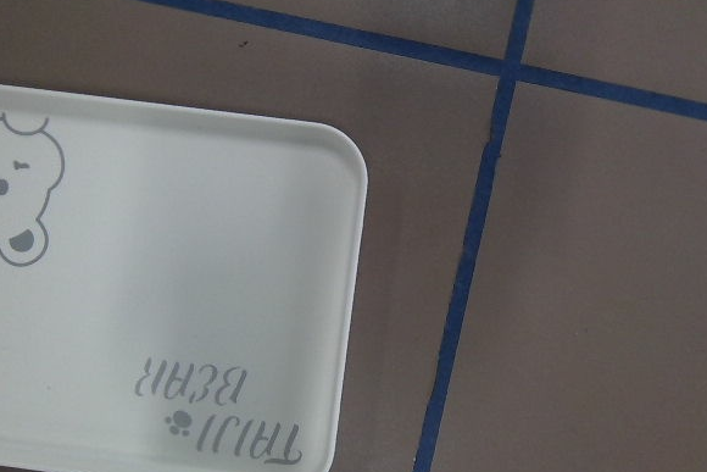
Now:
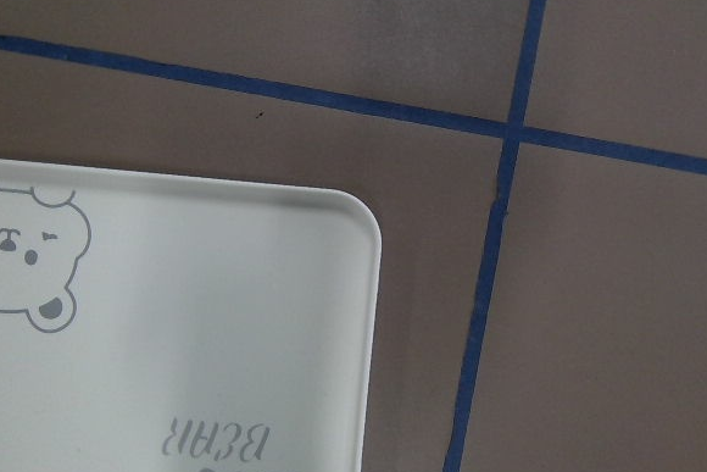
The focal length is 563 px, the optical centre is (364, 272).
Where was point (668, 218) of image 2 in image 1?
[668, 166]
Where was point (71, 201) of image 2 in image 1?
[44, 129]
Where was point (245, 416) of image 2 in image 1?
[222, 358]
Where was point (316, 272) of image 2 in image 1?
[299, 211]
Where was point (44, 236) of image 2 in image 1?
[16, 165]
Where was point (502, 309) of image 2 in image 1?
[491, 255]
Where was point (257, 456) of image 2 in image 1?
[233, 400]
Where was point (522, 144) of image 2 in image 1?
[519, 83]
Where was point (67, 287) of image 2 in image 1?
[39, 219]
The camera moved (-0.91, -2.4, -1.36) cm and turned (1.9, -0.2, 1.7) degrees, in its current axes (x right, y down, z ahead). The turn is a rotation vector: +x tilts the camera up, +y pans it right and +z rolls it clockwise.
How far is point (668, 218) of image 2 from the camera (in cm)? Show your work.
Same point in image 1: (668, 166)
Lens distortion: small
With the camera's turn undone = (668, 166) rotated by (-1.9, 0.2, -1.7) degrees = (666, 176)
Parallax in y = 176 - 218 = -42 px
Pixels from centre = 176 - 272 = -96 px
Depth = (focal length · move down - pixels from centre · move ahead) / parallax = (563 · (-2.4) - (-96) · (-1.36)) / (-42) = (-1351.2 - 130.56) / (-42) = -1481.76 / (-42) = 35.3 cm
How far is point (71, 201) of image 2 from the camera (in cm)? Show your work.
Same point in image 1: (44, 129)
Lens distortion: small
With the camera's turn undone = (44, 129) rotated by (-1.9, 0.2, -1.7) degrees = (45, 158)
Parallax in y = 158 - 201 = -43 px
Pixels from centre = 158 - 272 = -114 px
Depth = (focal length · move down - pixels from centre · move ahead) / parallax = (563 · (-2.4) - (-114) · (-1.36)) / (-43) = (-1351.2 - 155.04) / (-43) = -1506.24 / (-43) = 35.0 cm
